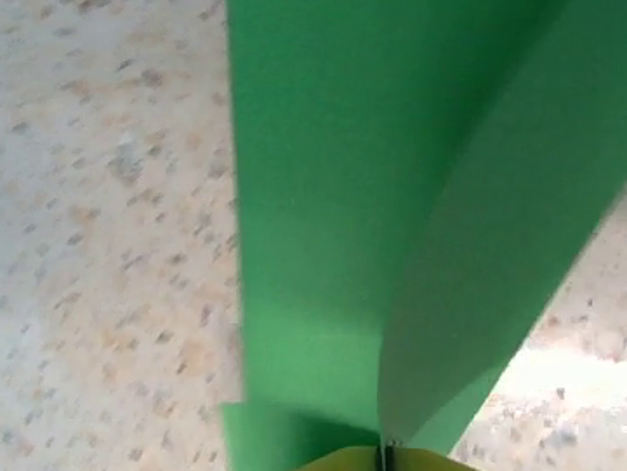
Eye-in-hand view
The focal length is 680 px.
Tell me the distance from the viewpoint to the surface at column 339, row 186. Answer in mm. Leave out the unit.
132
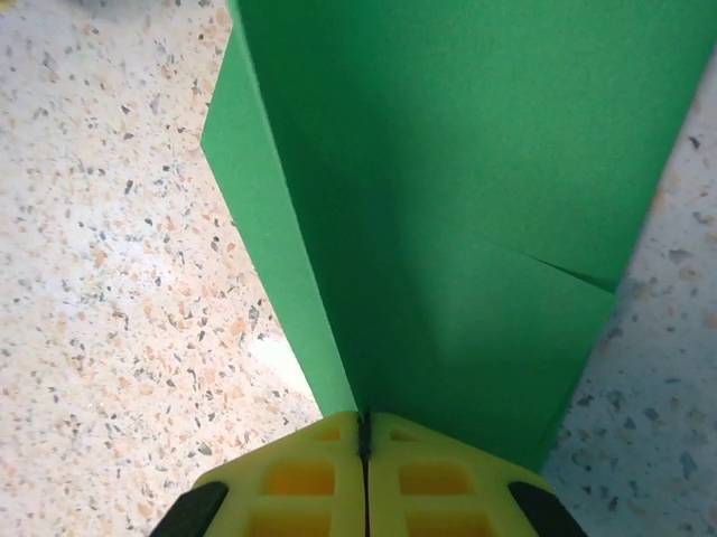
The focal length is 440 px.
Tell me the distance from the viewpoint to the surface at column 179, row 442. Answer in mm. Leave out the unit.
122
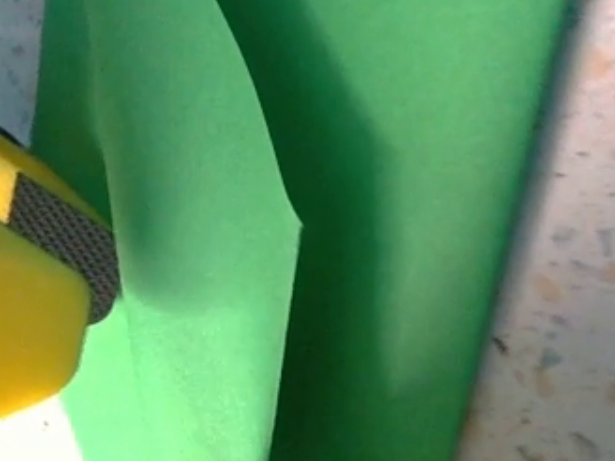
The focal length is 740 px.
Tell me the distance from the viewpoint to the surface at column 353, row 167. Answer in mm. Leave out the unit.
90
